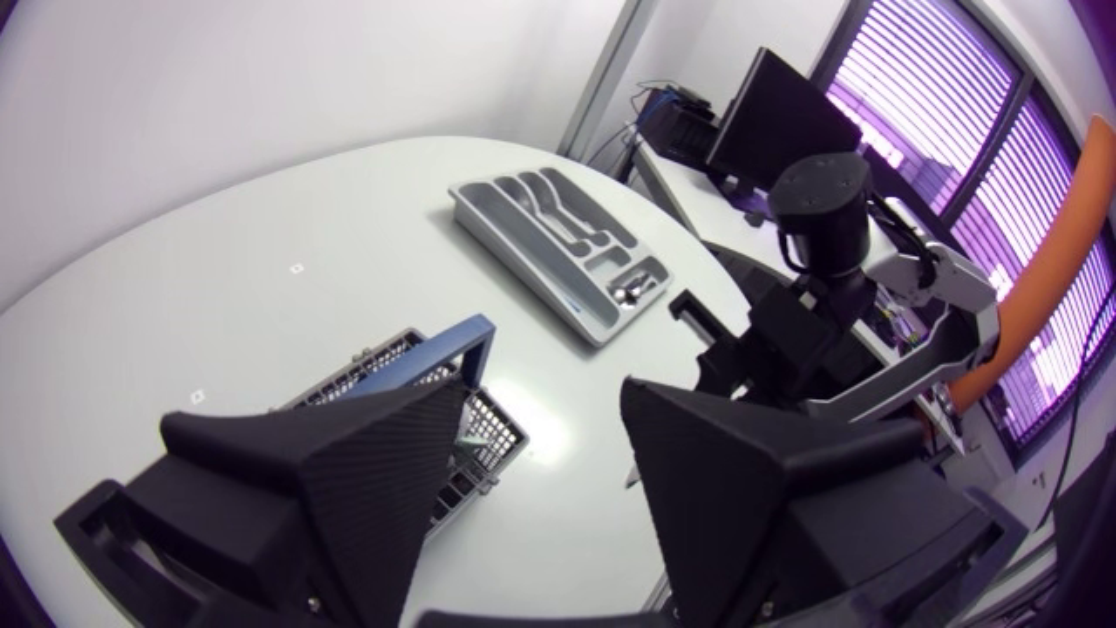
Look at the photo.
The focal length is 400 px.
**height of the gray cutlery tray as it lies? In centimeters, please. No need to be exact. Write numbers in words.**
six centimetres

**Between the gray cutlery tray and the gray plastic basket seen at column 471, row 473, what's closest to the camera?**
the gray plastic basket

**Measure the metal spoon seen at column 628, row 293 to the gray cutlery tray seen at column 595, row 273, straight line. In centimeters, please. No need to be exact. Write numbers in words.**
seven centimetres

